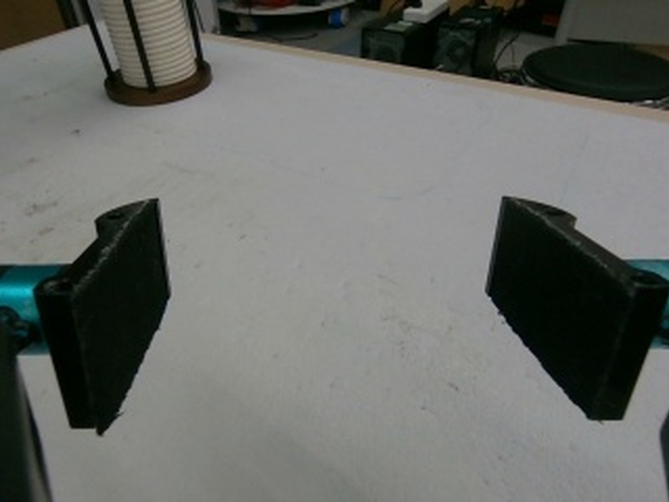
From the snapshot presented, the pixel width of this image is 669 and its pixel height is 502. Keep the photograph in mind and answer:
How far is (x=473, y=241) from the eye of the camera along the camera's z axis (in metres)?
0.262

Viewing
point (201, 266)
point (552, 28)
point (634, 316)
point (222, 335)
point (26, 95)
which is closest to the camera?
point (634, 316)

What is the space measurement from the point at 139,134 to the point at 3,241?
5.69 inches

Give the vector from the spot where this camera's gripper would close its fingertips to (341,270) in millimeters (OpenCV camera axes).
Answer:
(5, 4, 131)

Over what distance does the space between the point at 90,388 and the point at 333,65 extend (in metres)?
0.461

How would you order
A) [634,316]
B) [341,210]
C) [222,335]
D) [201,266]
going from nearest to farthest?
[634,316], [222,335], [201,266], [341,210]

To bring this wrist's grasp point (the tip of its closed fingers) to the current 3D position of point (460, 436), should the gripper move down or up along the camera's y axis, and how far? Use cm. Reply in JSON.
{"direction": "down", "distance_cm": 6.4}

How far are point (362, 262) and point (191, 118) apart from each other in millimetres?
234

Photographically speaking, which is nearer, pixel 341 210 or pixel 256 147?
pixel 341 210

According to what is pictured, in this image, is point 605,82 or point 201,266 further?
point 605,82

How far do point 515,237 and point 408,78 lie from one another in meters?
0.376

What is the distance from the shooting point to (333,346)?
20.7cm

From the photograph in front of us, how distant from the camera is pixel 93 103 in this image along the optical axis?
0.418m

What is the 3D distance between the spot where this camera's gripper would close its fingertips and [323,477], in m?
0.091

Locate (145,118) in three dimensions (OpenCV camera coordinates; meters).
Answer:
(-0.169, -0.119, 0.391)

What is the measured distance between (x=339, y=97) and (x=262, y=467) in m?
0.333

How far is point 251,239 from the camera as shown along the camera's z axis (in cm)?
26.3

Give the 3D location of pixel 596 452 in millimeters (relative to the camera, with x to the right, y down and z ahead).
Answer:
(94, 73, 173)

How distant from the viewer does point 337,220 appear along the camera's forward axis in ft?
0.906

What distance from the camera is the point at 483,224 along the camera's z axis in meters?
0.273

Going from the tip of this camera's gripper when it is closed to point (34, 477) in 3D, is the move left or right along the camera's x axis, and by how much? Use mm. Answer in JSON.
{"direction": "left", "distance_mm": 28}

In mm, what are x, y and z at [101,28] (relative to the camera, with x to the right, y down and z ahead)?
(-334, -319, 618)

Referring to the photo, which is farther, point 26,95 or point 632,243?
point 26,95

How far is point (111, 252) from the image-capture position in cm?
8.0

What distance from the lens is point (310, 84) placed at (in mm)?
439

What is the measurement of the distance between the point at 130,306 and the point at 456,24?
1.789m

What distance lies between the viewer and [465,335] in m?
0.213
